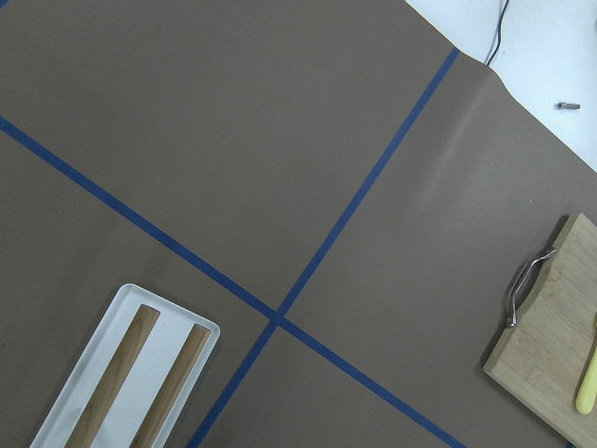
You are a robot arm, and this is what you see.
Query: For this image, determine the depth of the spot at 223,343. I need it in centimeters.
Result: Its depth is about 43.8 centimeters.
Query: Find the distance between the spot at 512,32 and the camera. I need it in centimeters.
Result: Roughly 69.3 centimeters from the viewpoint.
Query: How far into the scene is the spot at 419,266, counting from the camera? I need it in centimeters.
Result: About 50.2 centimeters.
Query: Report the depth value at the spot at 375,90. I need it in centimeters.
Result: The spot at 375,90 sits about 50.7 centimeters away.
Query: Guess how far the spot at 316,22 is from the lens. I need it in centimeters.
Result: It's 49.6 centimeters away.
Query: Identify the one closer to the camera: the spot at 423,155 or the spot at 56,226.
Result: Pretty sure it's the spot at 56,226.
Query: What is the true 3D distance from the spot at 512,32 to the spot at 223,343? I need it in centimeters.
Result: That's roughly 65.1 centimeters.
